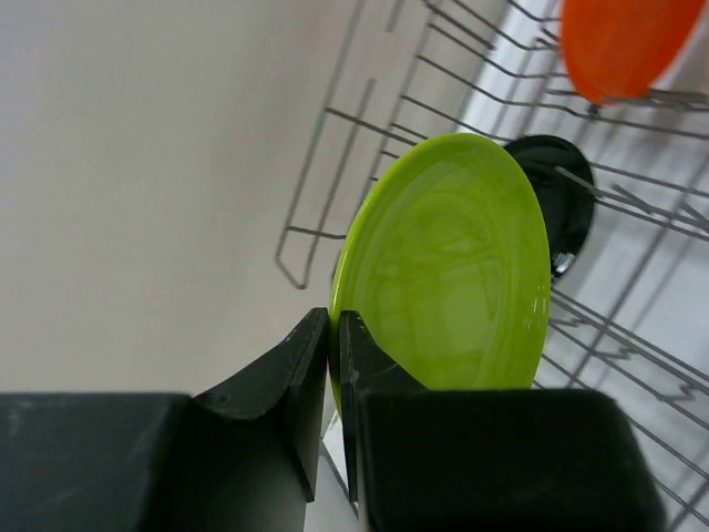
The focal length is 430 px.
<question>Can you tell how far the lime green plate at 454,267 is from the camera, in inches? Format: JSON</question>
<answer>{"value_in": 7.6}</answer>
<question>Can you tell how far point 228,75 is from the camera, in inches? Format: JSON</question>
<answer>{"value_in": 17.9}</answer>
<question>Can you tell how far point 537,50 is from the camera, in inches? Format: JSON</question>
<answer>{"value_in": 18.4}</answer>
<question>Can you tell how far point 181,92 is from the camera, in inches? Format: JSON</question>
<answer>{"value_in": 17.4}</answer>
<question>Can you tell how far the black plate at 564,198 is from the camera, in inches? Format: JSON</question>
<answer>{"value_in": 14.3}</answer>
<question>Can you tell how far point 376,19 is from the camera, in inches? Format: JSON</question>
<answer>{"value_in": 19.3}</answer>
